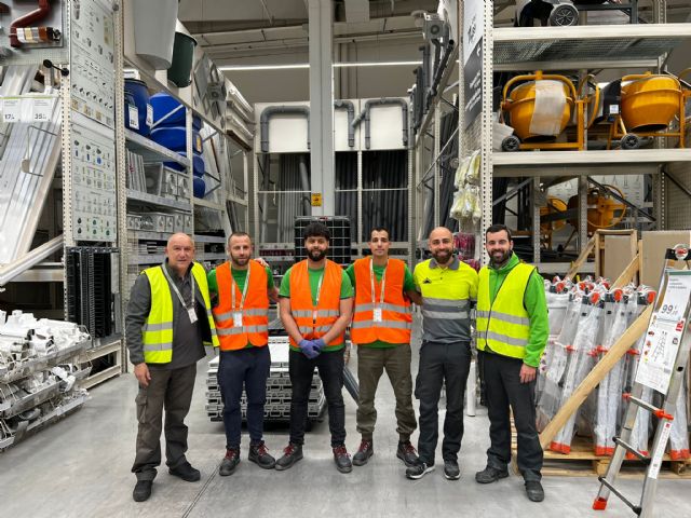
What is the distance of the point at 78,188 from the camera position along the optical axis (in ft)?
15.8

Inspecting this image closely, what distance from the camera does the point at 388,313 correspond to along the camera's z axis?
314cm

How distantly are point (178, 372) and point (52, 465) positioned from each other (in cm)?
122

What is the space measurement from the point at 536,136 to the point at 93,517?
460 centimetres

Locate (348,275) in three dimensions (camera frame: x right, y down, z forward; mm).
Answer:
(18, 113, 3266)

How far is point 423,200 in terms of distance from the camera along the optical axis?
391 inches

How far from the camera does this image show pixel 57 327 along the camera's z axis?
14.0 feet

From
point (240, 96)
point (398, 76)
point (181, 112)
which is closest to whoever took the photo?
point (181, 112)

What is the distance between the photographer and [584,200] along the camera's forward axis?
573 centimetres

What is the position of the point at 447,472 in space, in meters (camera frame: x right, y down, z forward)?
(0.63, 1.33, 3.02)

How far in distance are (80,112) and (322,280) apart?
3447 mm

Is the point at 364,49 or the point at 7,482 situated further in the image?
the point at 364,49

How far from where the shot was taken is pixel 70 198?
4.72 m

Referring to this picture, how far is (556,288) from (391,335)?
1572mm

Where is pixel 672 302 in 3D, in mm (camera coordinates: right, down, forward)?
(1662, 223, 2469)

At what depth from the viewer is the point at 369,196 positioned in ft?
36.1

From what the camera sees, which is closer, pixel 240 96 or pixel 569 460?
pixel 569 460

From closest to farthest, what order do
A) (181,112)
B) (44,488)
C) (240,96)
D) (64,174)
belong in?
1. (44,488)
2. (64,174)
3. (181,112)
4. (240,96)

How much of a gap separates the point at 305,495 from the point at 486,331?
4.78ft

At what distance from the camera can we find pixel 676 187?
5617 mm

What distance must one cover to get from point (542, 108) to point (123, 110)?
4540mm

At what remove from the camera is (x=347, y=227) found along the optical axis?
559cm

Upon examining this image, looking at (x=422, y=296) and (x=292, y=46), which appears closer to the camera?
(x=422, y=296)
